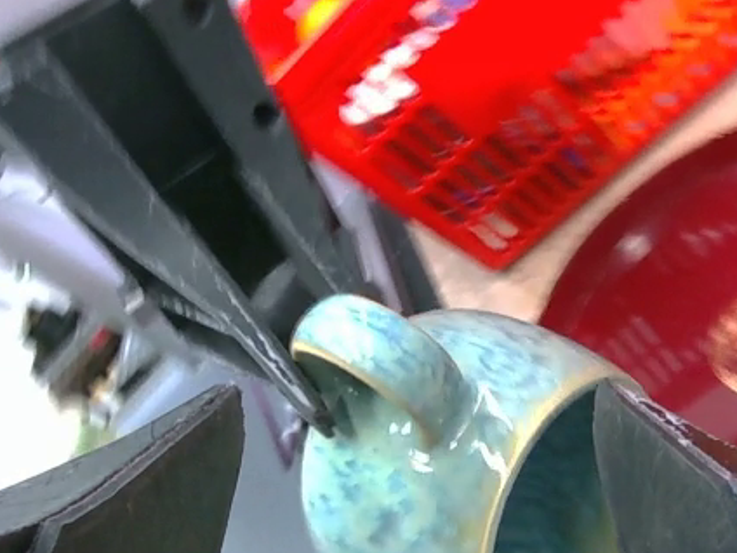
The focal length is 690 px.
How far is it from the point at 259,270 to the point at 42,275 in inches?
26.18

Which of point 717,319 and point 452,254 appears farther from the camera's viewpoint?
point 452,254

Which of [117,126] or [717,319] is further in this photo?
[717,319]

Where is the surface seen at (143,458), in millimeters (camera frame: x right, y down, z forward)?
(-32, 26, 100)

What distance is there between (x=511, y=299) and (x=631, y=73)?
7.18 inches

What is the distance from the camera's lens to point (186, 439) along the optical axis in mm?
113

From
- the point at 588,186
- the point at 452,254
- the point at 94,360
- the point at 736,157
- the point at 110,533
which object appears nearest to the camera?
the point at 110,533

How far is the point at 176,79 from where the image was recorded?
0.655 feet

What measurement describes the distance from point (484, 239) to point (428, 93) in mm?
134

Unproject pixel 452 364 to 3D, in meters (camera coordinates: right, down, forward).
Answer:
(0.021, 0.022, 0.167)

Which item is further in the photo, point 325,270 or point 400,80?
point 400,80

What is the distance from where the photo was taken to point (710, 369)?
362 mm

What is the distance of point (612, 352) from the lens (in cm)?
41.9

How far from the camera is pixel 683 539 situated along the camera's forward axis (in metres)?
0.089

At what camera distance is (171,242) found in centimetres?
18.3

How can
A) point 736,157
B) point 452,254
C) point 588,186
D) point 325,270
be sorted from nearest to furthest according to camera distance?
1. point 325,270
2. point 736,157
3. point 588,186
4. point 452,254

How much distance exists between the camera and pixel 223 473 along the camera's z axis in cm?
13.3

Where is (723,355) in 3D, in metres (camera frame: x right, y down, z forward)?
(0.197, 0.044, 0.361)

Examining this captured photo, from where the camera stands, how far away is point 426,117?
446 mm

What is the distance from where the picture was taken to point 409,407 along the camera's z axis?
15.9 centimetres

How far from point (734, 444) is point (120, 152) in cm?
31.2

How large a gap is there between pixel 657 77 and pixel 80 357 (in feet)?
4.821

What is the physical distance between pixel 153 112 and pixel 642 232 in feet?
1.161
